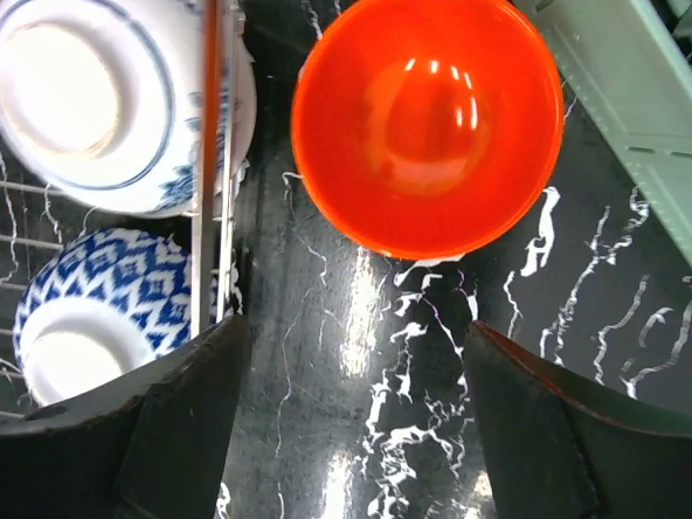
* **viewer distance to the point at <239, 110>:** 8 in
* **the point at <13, 55> observed depth:** 7 in
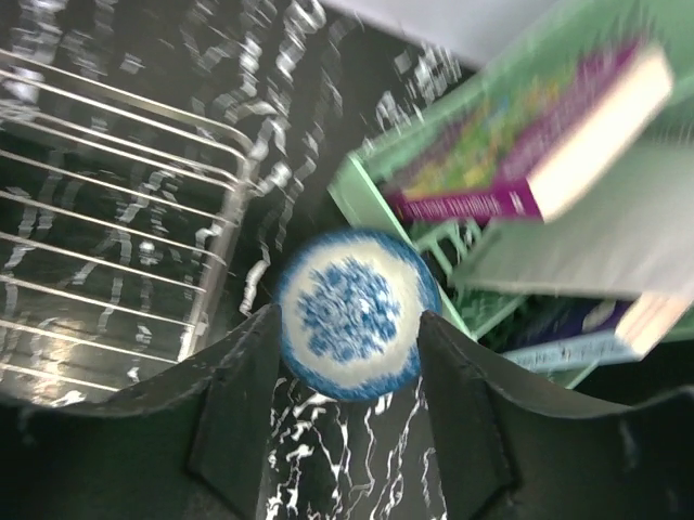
* **viewer distance to the point at <400, 194>:** 13 in
* **the point at <419, 230> observed depth:** 16 in
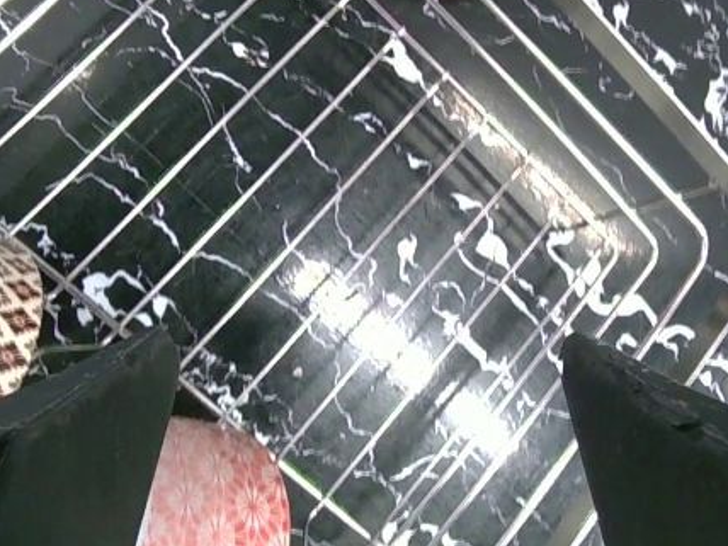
* **viewer distance to the point at <716, 529>:** 3 in
* **the point at <11, 448> observed depth:** 3 in
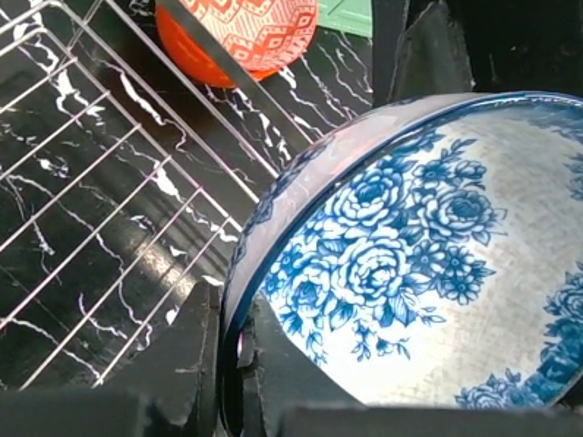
* **viewer distance to the point at <402, 254>:** 7 in
* **the point at <72, 32> observed depth:** 16 in
